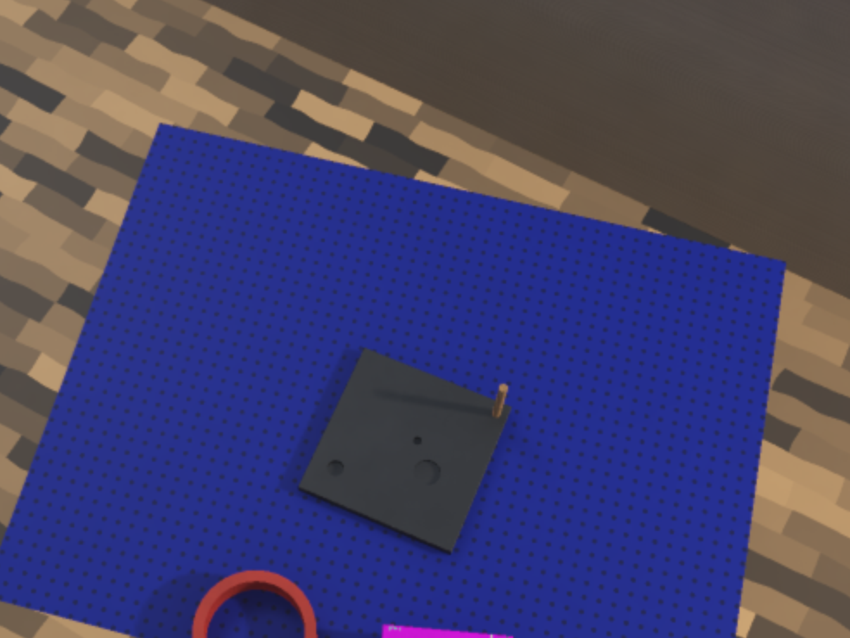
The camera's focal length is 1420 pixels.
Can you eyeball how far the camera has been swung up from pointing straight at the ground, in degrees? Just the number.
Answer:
26
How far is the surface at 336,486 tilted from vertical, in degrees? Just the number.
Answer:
90
